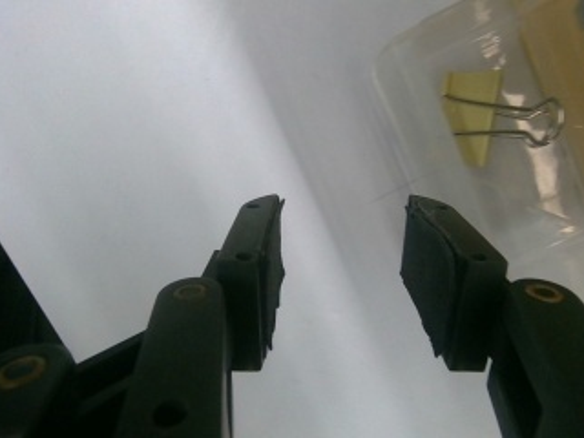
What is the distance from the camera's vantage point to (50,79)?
228 mm

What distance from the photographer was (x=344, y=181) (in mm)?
224

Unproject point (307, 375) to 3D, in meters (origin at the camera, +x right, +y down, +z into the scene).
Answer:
(0.010, 0.097, 0.247)

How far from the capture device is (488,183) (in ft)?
0.710

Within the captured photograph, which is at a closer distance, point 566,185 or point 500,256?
point 500,256

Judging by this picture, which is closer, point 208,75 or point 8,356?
point 8,356

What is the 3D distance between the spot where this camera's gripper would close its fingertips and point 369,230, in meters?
0.120

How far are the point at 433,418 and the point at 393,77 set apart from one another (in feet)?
0.684

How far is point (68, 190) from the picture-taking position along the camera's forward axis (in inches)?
9.39

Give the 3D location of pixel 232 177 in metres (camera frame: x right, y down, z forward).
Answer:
(-0.034, -0.024, 0.229)

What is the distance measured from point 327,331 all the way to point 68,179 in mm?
177

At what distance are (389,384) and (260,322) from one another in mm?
195

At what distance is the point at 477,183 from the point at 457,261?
0.524 ft

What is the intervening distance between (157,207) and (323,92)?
0.380ft

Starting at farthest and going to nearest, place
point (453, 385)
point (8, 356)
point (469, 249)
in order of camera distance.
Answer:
point (453, 385)
point (469, 249)
point (8, 356)

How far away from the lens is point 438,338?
8.3 cm

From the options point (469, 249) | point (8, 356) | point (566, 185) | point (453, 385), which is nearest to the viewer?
point (8, 356)

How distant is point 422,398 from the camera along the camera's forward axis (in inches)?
9.57

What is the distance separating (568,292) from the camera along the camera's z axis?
0.069 meters

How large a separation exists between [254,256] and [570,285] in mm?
225

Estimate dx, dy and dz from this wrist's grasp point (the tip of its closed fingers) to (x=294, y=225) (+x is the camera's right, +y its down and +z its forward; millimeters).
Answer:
(-12, -3, 119)

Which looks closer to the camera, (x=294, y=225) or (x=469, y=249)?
(x=469, y=249)

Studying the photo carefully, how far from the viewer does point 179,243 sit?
0.783ft

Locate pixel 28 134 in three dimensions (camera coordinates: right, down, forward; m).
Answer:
(-0.151, -0.049, 0.234)

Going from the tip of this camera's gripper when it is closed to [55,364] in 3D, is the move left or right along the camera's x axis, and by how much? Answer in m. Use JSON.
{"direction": "left", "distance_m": 0.047}

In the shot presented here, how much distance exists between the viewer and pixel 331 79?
0.215 m

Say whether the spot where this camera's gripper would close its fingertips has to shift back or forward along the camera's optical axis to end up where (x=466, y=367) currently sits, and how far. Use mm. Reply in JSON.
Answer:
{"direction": "back", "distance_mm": 32}
